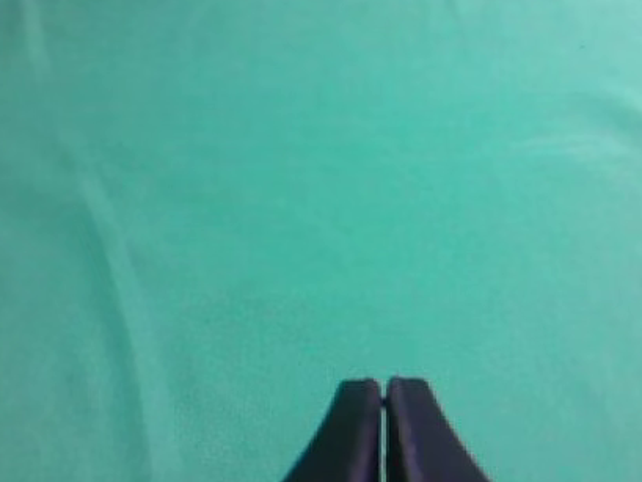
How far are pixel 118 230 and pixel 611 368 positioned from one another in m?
0.224

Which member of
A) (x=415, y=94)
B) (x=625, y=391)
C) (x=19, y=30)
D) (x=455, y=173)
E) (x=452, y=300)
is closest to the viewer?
(x=625, y=391)

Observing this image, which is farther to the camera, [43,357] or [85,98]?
[85,98]

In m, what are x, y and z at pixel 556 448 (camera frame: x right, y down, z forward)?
(0.077, 0.068, 0.250)

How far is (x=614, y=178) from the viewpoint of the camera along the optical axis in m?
0.355

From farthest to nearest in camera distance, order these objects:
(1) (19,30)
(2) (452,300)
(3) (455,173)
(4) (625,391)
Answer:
(1) (19,30), (3) (455,173), (2) (452,300), (4) (625,391)

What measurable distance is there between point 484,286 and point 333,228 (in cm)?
7.6

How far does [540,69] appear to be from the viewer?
43.5 cm

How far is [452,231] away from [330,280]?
0.196 feet

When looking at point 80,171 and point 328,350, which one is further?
point 80,171

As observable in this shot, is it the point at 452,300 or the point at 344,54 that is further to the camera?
the point at 344,54

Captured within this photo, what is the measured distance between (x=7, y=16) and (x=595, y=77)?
386 mm

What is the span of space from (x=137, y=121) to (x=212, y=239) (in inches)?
4.53

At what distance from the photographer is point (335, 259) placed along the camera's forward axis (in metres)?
0.333

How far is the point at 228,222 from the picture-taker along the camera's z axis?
14.19 inches

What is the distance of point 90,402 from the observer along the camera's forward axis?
0.291 m

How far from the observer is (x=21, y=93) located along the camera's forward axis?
1.510 ft

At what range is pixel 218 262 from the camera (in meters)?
0.340

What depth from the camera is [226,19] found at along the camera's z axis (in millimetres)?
519

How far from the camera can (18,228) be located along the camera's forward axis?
372mm

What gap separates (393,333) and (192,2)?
33.8 cm

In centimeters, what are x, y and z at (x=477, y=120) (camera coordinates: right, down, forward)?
(8.3, -6.4, 40.3)

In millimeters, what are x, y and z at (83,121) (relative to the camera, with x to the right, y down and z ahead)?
(-130, -66, 436)
